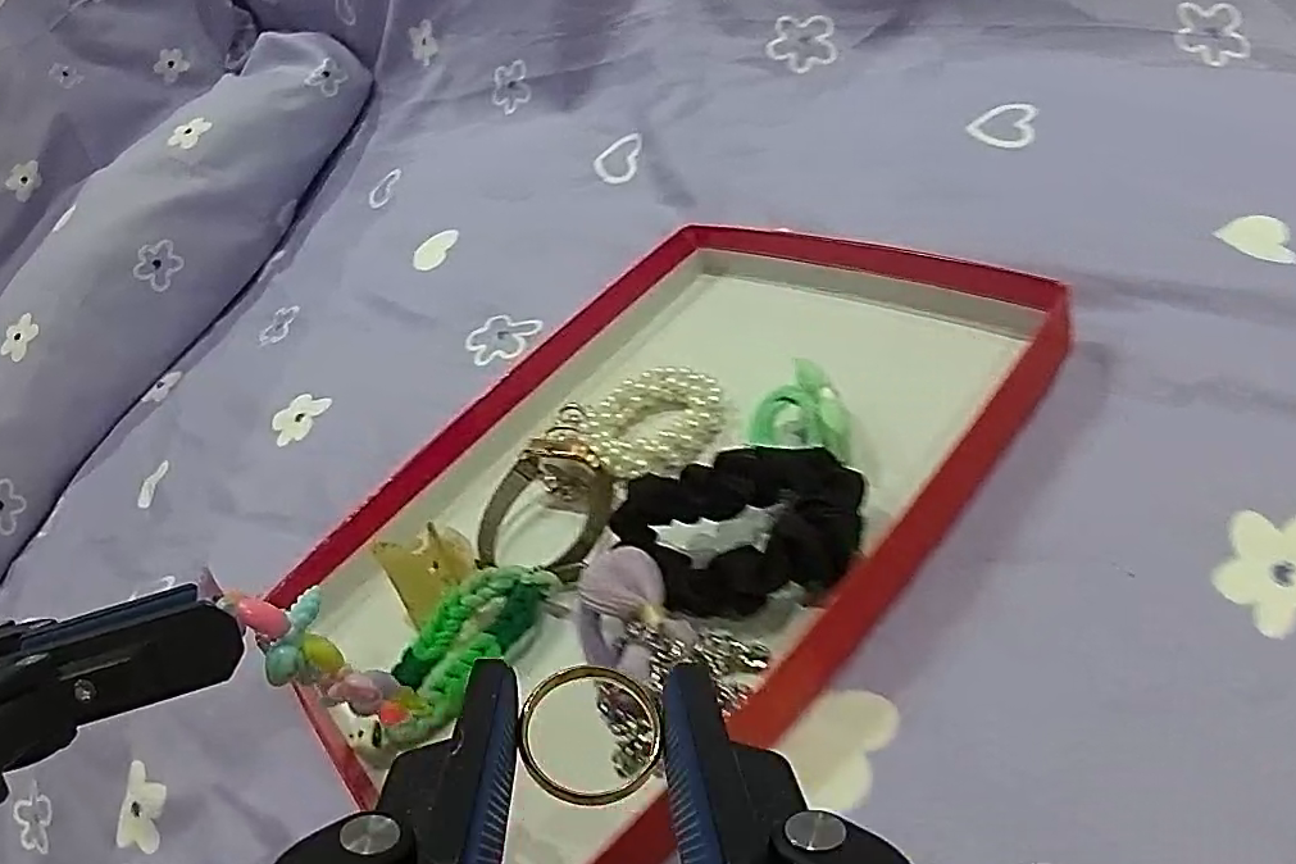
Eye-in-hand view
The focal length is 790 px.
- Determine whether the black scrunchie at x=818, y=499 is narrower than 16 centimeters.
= Yes
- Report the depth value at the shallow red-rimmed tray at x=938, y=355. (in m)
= 0.280
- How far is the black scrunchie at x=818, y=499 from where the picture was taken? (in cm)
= 23.6
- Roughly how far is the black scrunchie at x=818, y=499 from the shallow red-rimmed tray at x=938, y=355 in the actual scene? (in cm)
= 9.5
